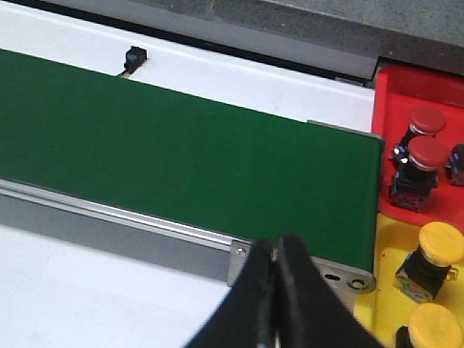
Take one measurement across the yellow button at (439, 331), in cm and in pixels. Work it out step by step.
Real size ≈ 3.6 cm
Edge pixels: (409, 331), (462, 331)
Size in the image = 462 - 409 = 53 px
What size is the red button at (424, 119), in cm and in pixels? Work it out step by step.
Real size ≈ 3.6 cm
Edge pixels: (410, 119), (446, 119)
Size in the image = 446 - 410 = 36 px
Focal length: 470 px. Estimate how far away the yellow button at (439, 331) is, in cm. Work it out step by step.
Depth = focal length · real size / size in the image = 470 · 3.6 / 53 = 31.9 cm
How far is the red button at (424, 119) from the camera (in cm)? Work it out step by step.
Depth = focal length · real size / size in the image = 470 · 3.6 / 36 = 47.0 cm
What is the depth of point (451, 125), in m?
0.588
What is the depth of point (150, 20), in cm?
63.9
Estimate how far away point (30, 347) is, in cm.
35.4
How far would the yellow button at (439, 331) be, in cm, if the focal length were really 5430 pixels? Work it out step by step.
Depth = focal length · real size / size in the image = 5430 · 3.6 / 53 = 368.8 cm
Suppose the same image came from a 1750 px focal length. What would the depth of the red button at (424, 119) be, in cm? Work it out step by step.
Depth = focal length · real size / size in the image = 1750 · 3.6 / 36 = 175.0 cm
